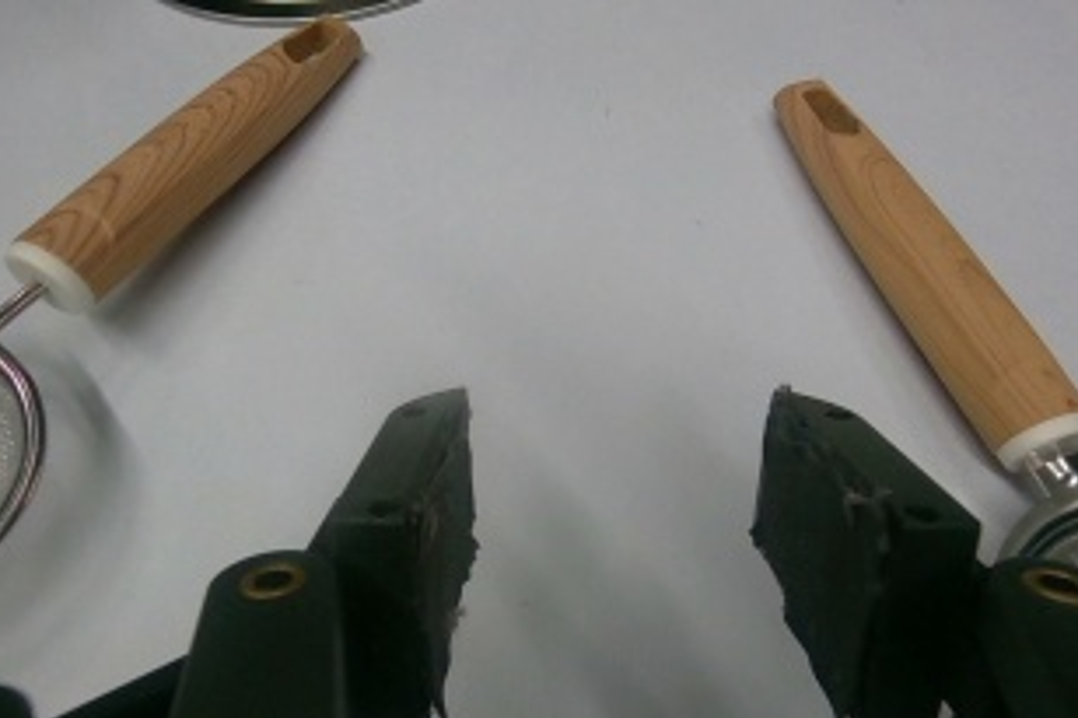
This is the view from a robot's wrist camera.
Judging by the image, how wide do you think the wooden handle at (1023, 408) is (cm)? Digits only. 2.0
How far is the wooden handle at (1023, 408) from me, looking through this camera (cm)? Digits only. 15.2
